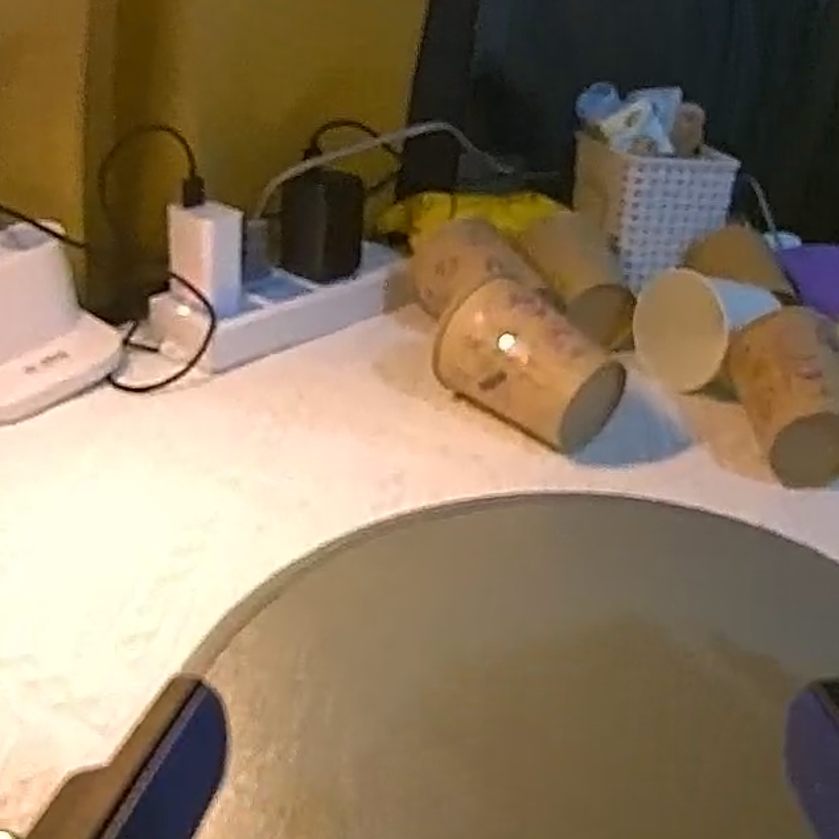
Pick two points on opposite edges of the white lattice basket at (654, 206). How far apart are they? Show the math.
Real size ≈ 11.0 cm
Edges: (577, 208), (722, 225)
Size in the image = √((722 - 577)² + (225 - 208)²) = 146 px
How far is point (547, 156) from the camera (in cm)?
68.4
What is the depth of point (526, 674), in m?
0.278
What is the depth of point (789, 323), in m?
0.419
